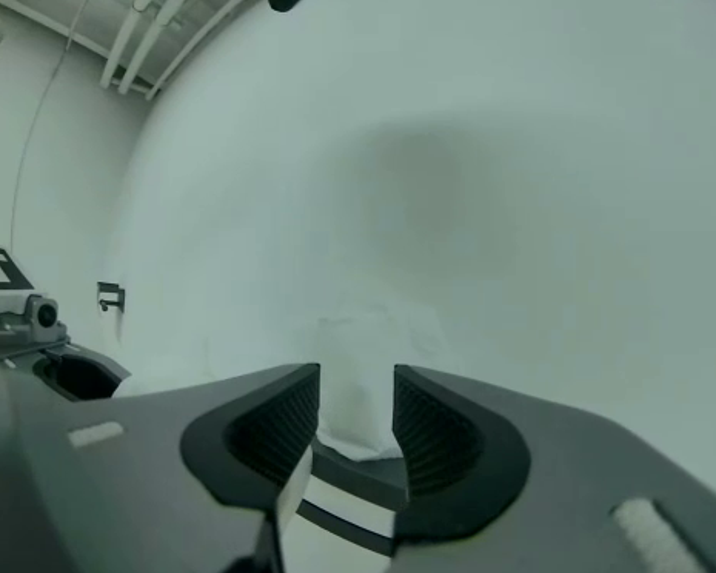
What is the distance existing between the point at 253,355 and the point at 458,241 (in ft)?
0.92

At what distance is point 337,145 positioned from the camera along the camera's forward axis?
25.2 cm

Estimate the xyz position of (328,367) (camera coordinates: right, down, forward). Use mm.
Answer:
(-30, 84, 239)

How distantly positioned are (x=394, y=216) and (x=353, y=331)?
4.71 inches

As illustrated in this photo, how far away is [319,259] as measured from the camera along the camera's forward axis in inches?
9.91

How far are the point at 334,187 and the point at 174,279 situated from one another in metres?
0.43

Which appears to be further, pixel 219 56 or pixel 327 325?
pixel 219 56

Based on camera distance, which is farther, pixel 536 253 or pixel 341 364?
pixel 341 364

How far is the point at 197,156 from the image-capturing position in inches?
17.85

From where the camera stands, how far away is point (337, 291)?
9.40 inches

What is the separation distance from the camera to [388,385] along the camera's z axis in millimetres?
210

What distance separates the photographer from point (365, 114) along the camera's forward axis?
0.777 feet

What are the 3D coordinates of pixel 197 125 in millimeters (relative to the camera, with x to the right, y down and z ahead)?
(-474, -455, 498)

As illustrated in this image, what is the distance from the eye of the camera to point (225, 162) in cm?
37.5

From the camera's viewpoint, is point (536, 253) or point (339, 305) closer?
point (536, 253)

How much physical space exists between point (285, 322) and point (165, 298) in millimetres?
407

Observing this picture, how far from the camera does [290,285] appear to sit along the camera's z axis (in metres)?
0.27

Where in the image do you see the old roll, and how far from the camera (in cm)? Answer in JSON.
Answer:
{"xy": [362, 379], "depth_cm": 22.2}
